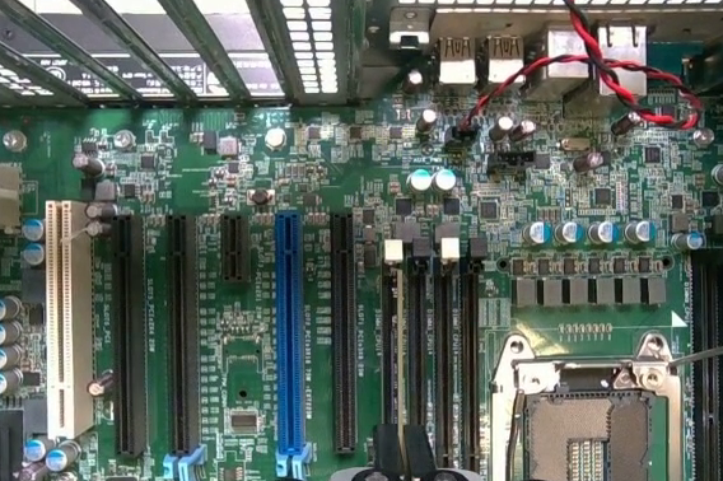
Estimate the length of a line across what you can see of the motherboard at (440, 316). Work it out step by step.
Real size ≈ 26.6 cm
Opposite edges: (21, 331), (691, 308)
Size in pixels = √((691 - 21)² + (331 - 308)²) = 670 px
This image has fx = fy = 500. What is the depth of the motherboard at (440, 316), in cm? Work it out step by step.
Distance from the camera = focal length · real size / size in pixels = 500 · 26.6 / 670 = 19.9 cm
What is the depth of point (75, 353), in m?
0.18
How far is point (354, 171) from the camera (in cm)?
19.8
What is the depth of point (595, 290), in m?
0.20
